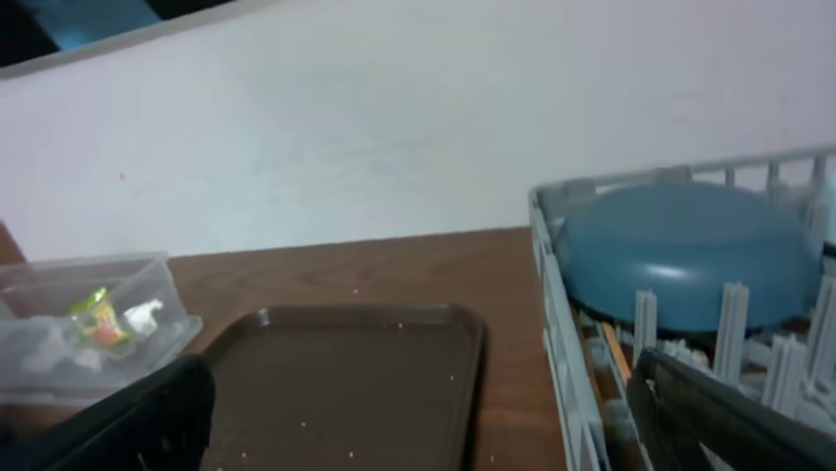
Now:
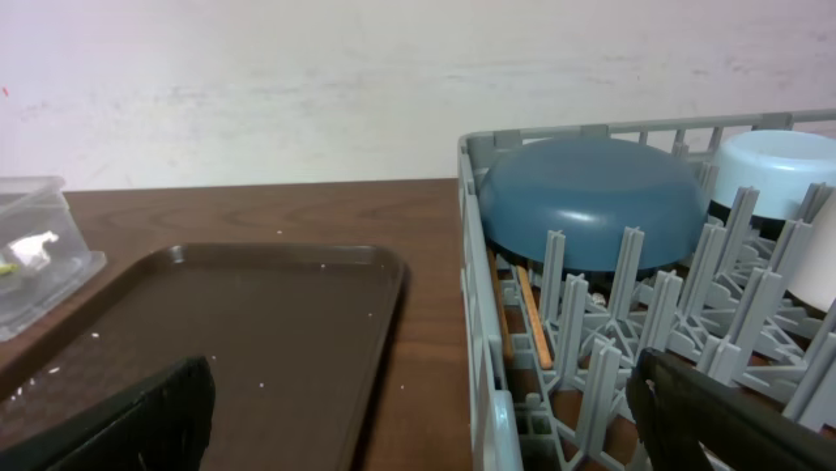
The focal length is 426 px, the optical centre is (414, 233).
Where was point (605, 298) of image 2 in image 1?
[708, 357]
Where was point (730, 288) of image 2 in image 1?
out of view
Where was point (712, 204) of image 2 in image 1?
[826, 246]
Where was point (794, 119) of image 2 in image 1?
out of view
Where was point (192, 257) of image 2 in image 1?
[278, 319]
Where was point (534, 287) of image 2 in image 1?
[624, 345]
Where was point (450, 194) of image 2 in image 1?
[523, 244]
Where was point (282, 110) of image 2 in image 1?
[354, 173]
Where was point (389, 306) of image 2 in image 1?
[471, 369]
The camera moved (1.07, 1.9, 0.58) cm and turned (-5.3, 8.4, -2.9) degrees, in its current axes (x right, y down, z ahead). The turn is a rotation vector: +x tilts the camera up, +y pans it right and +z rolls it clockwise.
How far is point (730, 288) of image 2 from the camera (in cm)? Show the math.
Same point in image 1: out of view, so can't triangulate
Depth by eye ≈ 33.8 cm
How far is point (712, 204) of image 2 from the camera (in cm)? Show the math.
Same point in image 1: (826, 246)
Lens distortion: small
Without the rotation = (826, 246) rotated by (5.3, -8.4, 2.9) degrees = (719, 224)
Disparity in y = 224 - 204 = 20 px
Pixels from centre = 224 - 233 = -9 px
Depth = (focal length * move down - pixels from centre * move ahead) / disparity = (426 * 1.9 - (-9) * 0.58) / 20 = (809.4 - (-5.22)) / 20 = 814.62 / 20 = 40.7 cm
